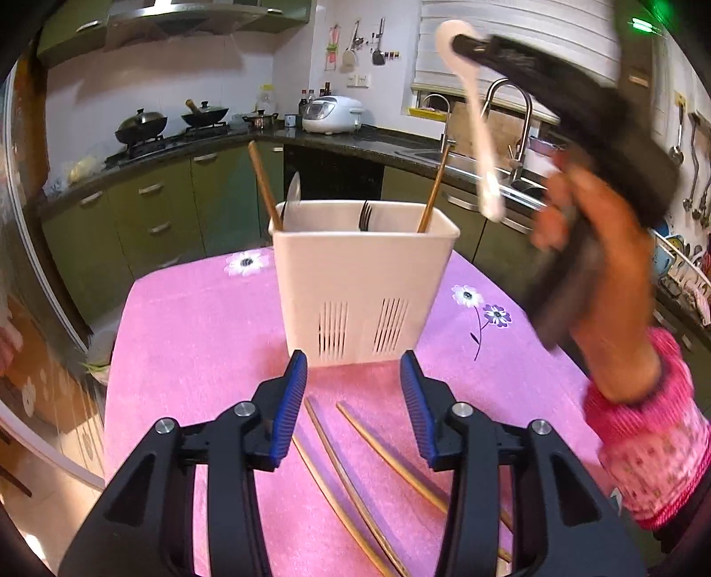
<question>distance from camera to point x=245, y=396?</question>
<answer>24.1 cm</answer>
<question>What distance is there between point x=245, y=396 and point x=221, y=111?</question>
<answer>165.8 cm</answer>
<question>Can you tell me which is farther away, point x=276, y=180 or point x=461, y=163?</question>
<answer>point x=276, y=180</answer>
<question>What is the distance between point x=166, y=423 and point x=526, y=196, measured point to point?</question>
<answer>92.1 cm</answer>
